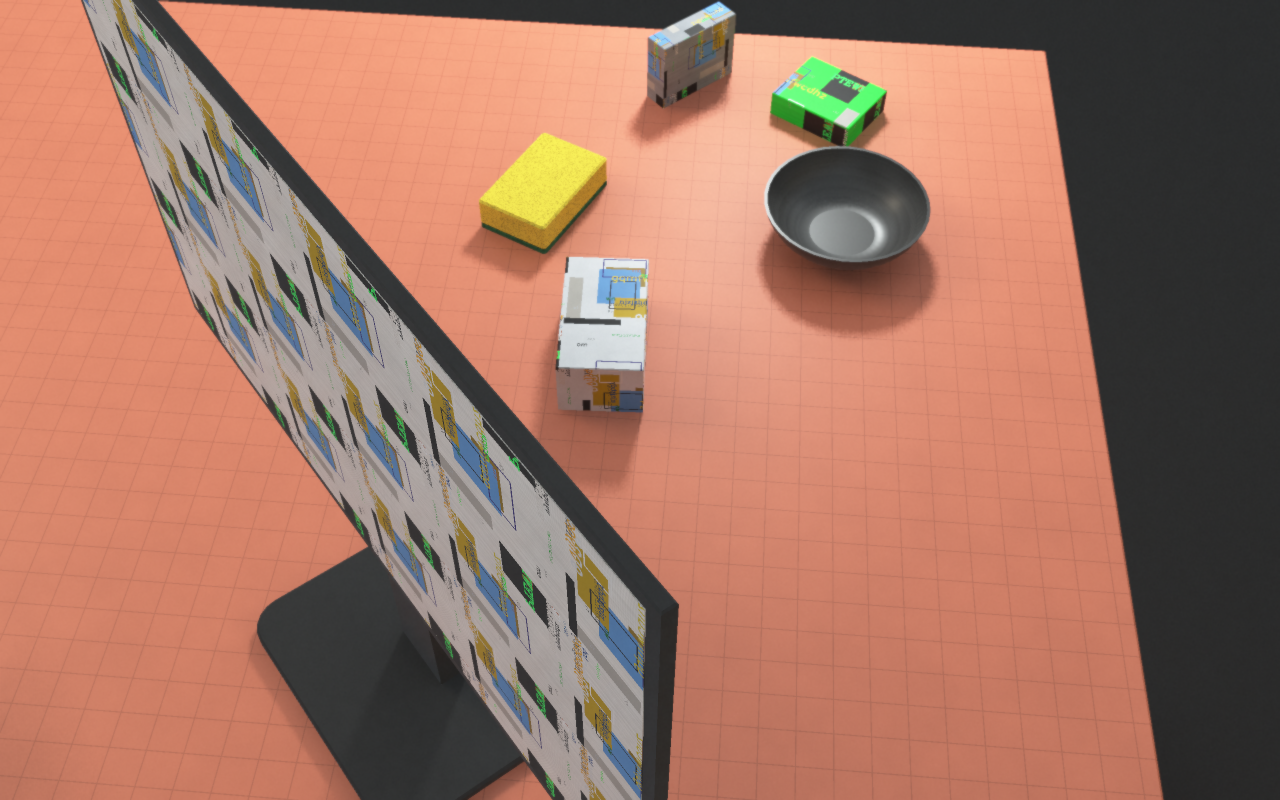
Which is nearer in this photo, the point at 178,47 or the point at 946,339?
the point at 178,47

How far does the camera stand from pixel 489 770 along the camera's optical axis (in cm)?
97.1

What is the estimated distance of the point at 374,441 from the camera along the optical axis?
74.7 cm

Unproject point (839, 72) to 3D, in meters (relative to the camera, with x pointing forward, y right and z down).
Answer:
(1.422, 0.206, -0.338)

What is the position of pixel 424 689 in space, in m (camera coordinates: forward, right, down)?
(1.009, -0.158, 0.212)

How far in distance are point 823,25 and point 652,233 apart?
5.597 ft

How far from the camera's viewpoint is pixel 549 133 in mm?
1402

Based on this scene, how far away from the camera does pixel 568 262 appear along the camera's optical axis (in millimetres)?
1211

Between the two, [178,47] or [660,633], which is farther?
[178,47]

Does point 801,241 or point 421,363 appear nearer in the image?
point 421,363

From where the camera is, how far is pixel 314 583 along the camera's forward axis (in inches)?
41.87

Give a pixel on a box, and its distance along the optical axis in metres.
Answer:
(828, 102), 1.393 metres

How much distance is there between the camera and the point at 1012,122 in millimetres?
1417

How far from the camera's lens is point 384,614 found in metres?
1.047

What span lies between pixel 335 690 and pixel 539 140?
0.587 m

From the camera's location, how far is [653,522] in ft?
3.649

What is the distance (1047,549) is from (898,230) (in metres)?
0.356

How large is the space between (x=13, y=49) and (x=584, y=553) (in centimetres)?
123.4
